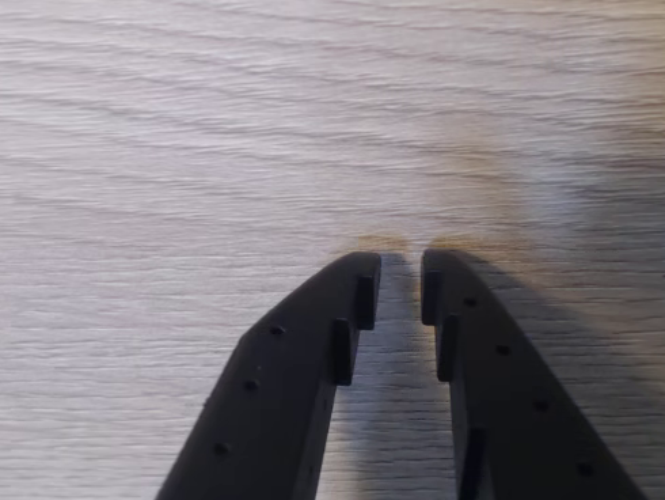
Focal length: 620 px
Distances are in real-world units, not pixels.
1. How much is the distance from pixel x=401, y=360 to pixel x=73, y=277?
About 0.075 meters.
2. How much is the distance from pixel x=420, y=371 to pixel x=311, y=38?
About 0.071 meters.
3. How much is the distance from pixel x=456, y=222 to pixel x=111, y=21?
About 0.082 meters.
